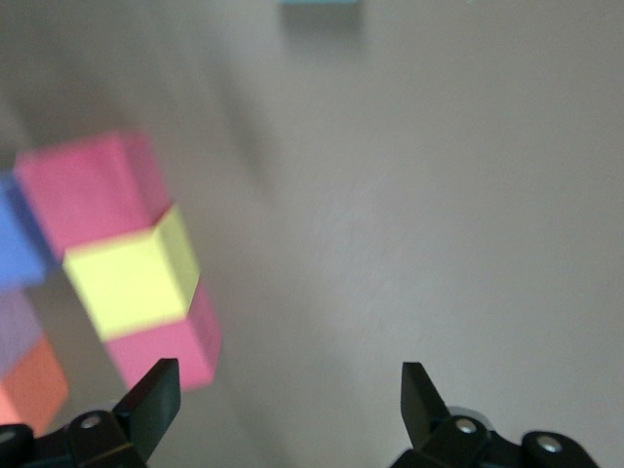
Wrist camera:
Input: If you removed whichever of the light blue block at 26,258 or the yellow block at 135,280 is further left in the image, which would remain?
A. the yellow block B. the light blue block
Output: A
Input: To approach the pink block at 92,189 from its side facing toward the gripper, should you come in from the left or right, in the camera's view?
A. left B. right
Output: B
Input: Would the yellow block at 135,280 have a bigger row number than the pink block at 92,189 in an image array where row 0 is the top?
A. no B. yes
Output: B
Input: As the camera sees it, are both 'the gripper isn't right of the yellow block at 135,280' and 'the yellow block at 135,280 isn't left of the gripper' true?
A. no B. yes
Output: A
